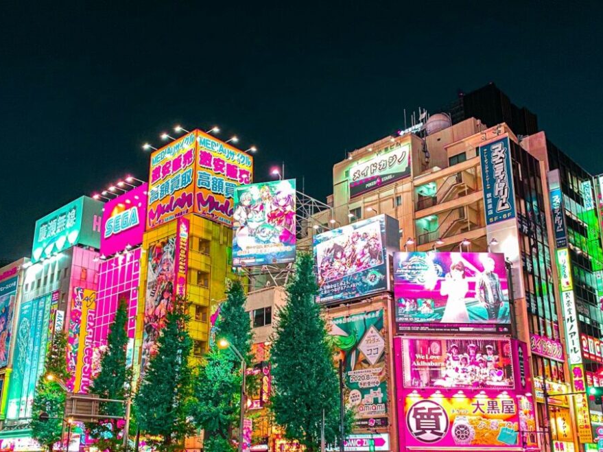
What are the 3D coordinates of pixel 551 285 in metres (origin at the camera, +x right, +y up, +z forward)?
(19.44, -4.64, 51.97)

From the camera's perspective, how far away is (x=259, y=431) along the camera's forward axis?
47408 mm

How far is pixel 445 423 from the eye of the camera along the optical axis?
136 ft

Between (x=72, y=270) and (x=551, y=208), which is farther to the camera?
(x=72, y=270)

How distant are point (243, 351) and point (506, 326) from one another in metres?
18.8

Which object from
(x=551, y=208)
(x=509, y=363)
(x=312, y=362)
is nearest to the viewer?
(x=312, y=362)

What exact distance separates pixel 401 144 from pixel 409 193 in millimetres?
5049

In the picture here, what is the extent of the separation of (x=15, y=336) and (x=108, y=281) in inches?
583

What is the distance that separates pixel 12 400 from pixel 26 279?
1374 centimetres

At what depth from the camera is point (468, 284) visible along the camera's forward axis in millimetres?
45000

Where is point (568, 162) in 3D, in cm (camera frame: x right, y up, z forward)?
(2430, 575, 6096)

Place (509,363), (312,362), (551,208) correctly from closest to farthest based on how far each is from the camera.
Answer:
(312,362) → (509,363) → (551,208)

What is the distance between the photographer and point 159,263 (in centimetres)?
5933

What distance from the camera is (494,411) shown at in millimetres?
41602

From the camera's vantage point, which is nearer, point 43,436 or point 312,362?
point 312,362

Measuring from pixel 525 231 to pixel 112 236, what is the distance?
40.1 metres

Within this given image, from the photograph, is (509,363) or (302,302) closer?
(302,302)

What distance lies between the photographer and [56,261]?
70.1 meters

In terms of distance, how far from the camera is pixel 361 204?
200 feet

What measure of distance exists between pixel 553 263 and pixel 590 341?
23.0 feet

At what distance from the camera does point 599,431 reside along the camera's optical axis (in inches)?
1725

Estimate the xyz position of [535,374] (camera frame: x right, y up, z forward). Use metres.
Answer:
(16.08, -10.19, 45.99)

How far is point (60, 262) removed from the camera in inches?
2723
